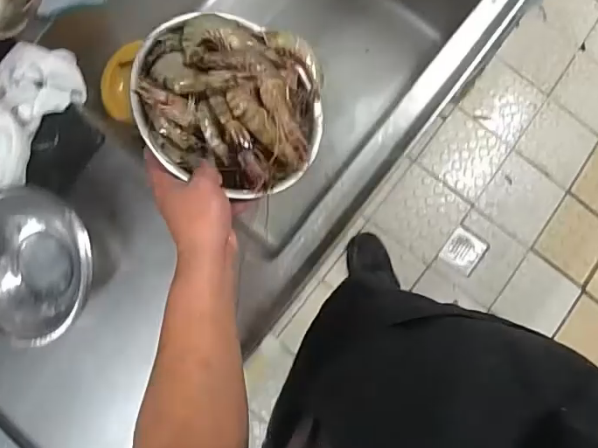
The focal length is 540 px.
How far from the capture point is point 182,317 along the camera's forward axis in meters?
0.466

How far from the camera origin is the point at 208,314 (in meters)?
0.475

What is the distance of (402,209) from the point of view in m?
1.421

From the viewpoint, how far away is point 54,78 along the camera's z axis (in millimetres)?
627

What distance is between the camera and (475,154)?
4.674 ft

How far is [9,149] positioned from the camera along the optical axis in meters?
0.606

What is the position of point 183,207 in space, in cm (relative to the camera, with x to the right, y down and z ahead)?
(-10.7, -1.4, 49.2)

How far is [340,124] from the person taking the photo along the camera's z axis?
3.012 ft

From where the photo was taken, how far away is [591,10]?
142.3cm

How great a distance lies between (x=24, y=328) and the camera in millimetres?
572

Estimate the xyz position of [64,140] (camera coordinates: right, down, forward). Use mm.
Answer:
(-302, -97, 637)

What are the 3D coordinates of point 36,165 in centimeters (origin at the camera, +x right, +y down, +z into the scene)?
(-33.8, -6.4, 62.9)
